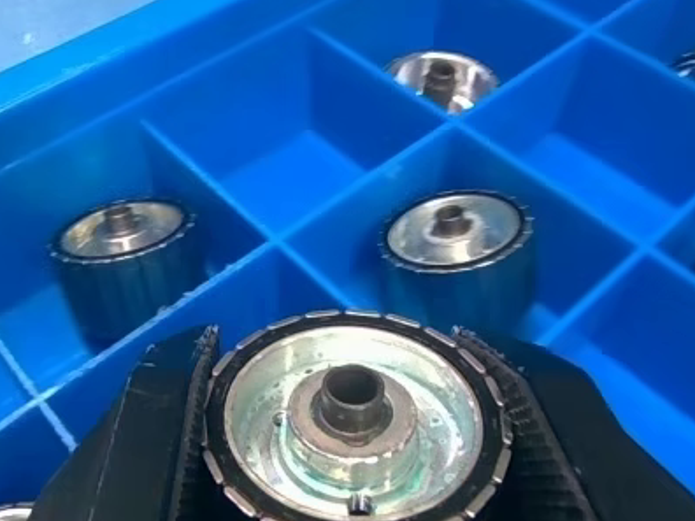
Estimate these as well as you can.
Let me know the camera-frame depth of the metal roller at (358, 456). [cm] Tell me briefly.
7.2cm.
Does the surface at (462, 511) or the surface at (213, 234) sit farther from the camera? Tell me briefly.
Looks like the surface at (213, 234).
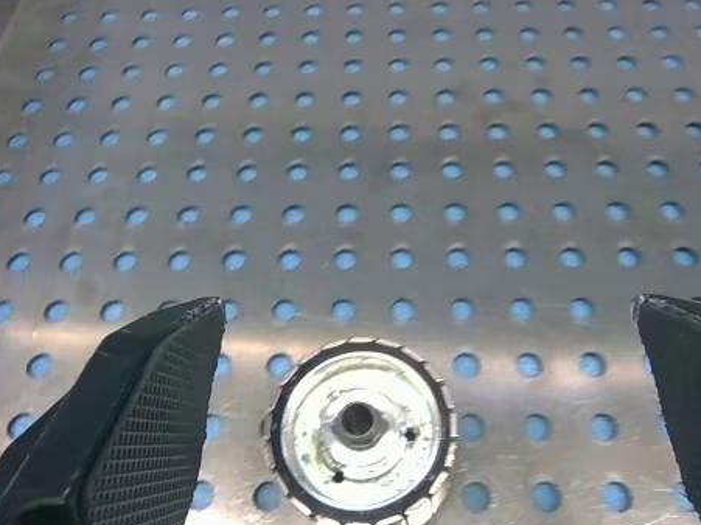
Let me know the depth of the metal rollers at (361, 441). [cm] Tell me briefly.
17.2cm.
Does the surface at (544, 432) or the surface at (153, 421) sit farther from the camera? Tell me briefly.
Looks like the surface at (544, 432).
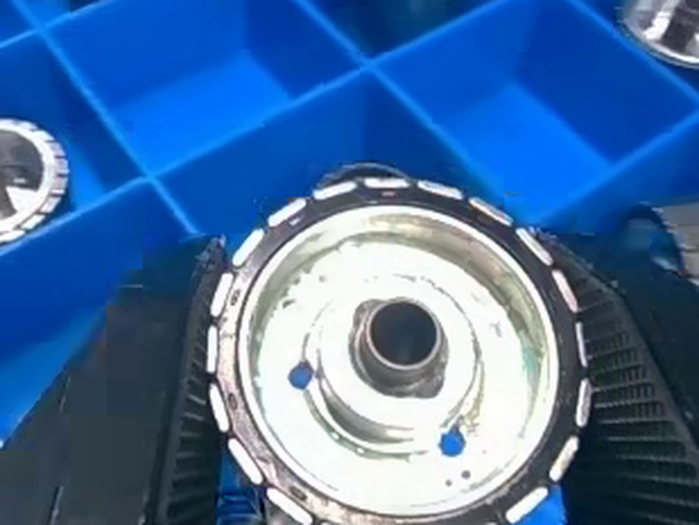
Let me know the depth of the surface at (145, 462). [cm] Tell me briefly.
6.5cm.
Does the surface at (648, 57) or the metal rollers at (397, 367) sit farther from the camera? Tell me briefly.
Looks like the surface at (648, 57).
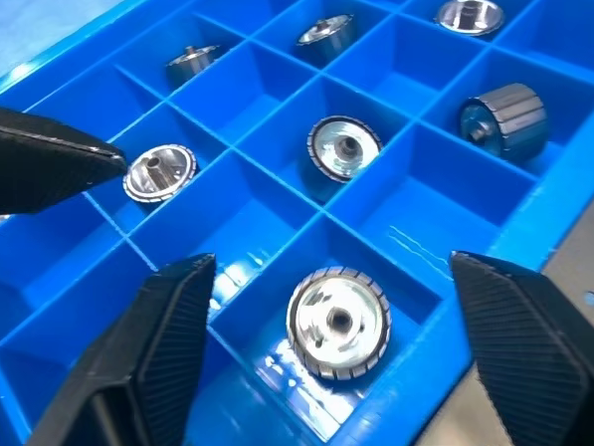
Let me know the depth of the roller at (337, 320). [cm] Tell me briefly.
14.8cm.
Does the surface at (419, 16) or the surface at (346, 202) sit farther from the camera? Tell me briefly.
Looks like the surface at (419, 16).
